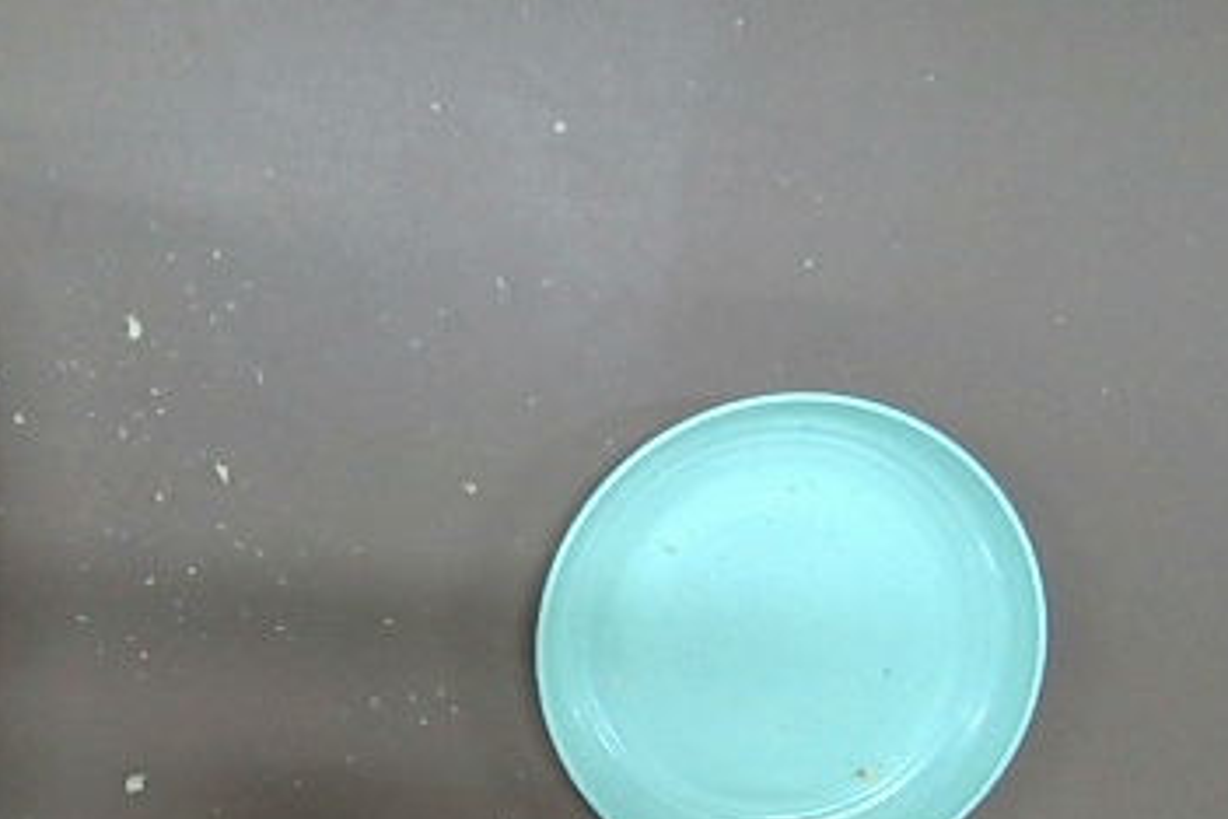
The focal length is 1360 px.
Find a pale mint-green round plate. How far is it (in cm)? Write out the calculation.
Position in the image: (792, 610)
Edge pixels: (537, 640), (1044, 640)
Apparent size = 1044 − 537 = 507 px
Actual size ≈ 20.0 cm
Depth = focal length × actual size ÷ apparent size = 1360 × 20.0 ÷ 507 = 53.6 cm
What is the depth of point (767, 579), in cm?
54.1
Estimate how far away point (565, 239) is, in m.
0.52
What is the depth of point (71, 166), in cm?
51.9
